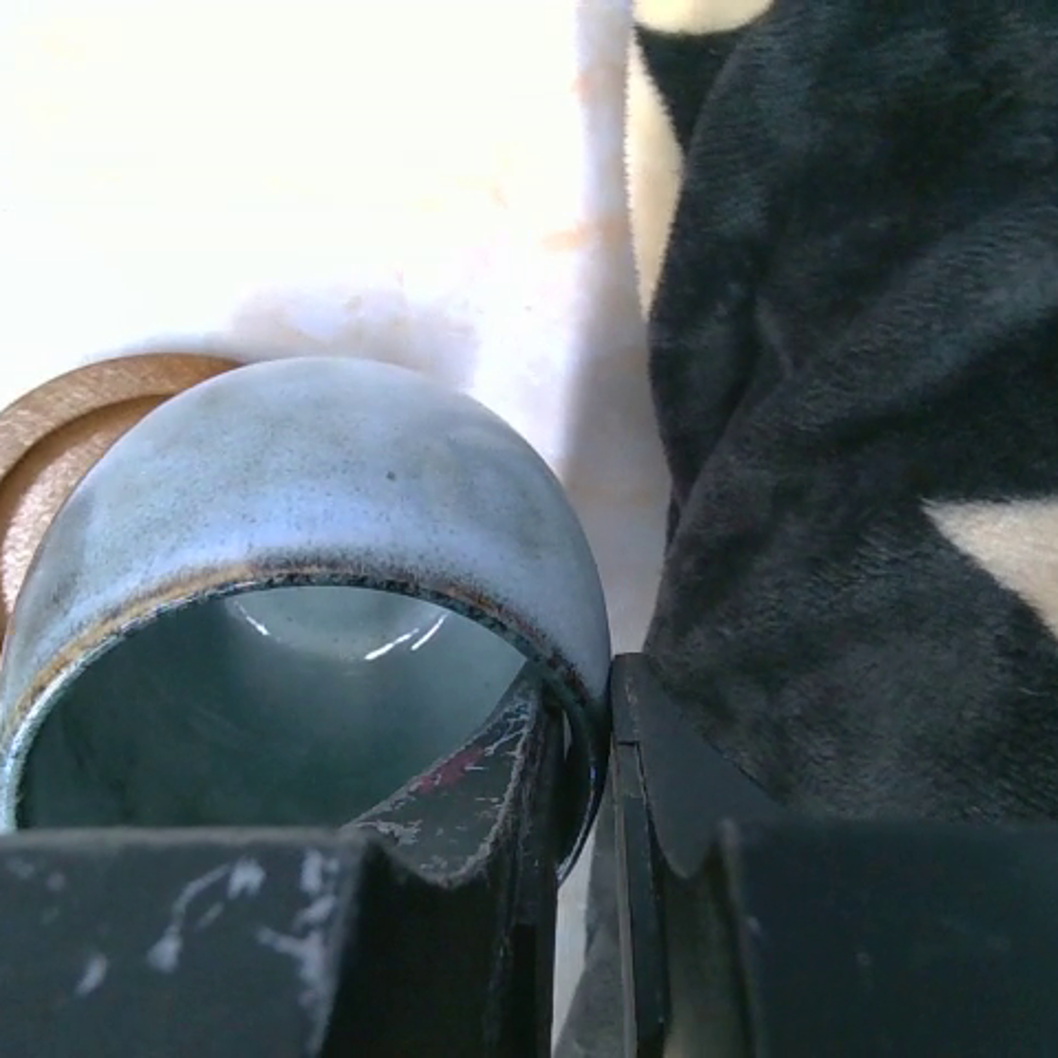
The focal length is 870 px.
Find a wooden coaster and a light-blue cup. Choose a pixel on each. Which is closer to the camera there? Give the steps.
Wooden coaster: pixel (14, 474), depth ≈ 19.8 cm
Light-blue cup: pixel (270, 571), depth ≈ 10.0 cm
Comparison: 10.0 < 19.8
Answer: light-blue cup
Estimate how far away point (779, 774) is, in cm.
17.4
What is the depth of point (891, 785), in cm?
14.9
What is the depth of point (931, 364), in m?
0.145
